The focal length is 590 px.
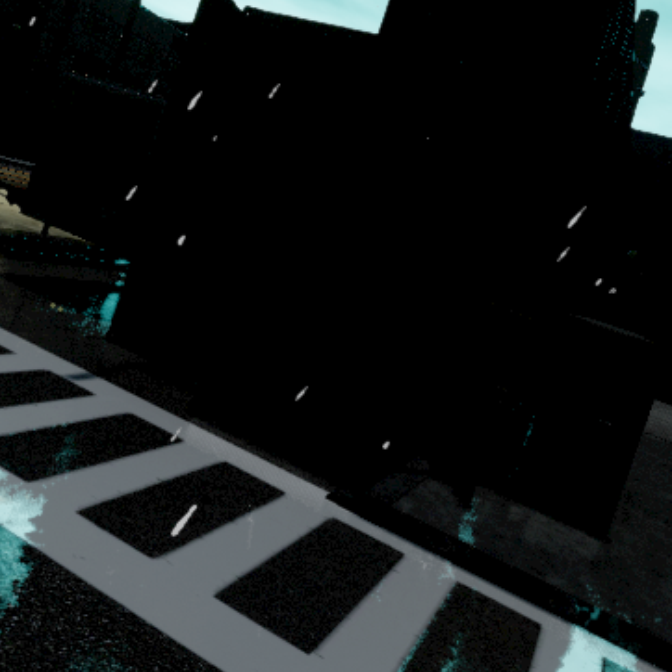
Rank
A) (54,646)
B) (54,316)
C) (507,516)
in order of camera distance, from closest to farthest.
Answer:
(54,646) < (507,516) < (54,316)

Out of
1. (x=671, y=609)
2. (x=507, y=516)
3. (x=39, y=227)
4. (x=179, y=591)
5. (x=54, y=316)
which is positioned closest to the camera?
(x=179, y=591)

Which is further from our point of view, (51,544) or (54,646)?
(51,544)

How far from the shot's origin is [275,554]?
5.49 m

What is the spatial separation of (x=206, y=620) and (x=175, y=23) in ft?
200

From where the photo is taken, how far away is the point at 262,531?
228 inches

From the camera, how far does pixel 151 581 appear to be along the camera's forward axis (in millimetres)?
4740

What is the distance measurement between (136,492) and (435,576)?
284cm

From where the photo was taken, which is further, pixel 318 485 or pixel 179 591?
pixel 318 485

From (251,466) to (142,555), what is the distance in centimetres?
213

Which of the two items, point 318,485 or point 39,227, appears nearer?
point 318,485

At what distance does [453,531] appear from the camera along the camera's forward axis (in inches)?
245

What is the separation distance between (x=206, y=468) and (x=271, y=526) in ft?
3.80

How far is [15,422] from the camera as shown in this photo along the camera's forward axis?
21.6 feet

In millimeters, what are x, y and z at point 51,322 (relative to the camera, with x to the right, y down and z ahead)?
(-4379, -299, 10311)

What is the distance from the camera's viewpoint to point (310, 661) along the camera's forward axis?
171 inches

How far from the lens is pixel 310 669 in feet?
14.0

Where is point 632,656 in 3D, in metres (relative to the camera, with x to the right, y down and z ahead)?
(2.71, 2.88, 5.34)

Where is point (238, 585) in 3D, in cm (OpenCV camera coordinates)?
(-68, 187, 494)

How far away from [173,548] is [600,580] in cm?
415

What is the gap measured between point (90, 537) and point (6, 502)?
29.1 inches

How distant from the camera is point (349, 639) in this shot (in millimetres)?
4648

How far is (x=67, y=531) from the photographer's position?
5.07 meters
